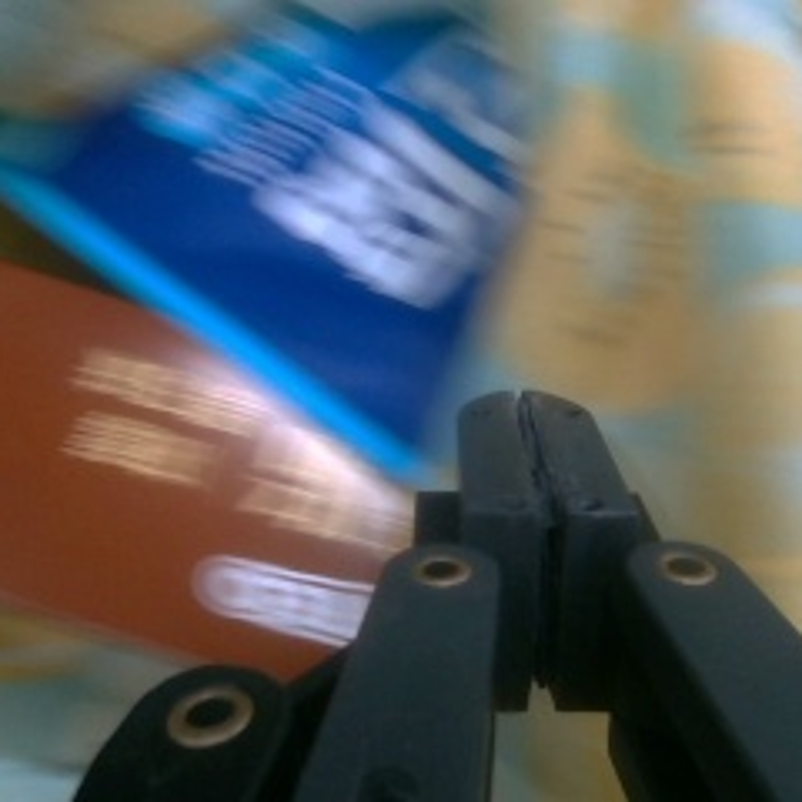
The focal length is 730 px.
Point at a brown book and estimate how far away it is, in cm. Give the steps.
Pixel: (28, 452)
Opposite edges: (31, 606), (119, 300)
Size in the image = √((119 - 31)² + (606 - 300)²) = 318 px
True size ≈ 5.2 cm
Depth = focal length × true size / size in the image = 730 × 5.2 / 318 = 11.9 cm
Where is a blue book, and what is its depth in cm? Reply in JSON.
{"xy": [295, 202], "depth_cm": 14.0}
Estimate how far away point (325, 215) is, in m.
0.140
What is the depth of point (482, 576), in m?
0.068
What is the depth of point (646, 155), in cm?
15.7
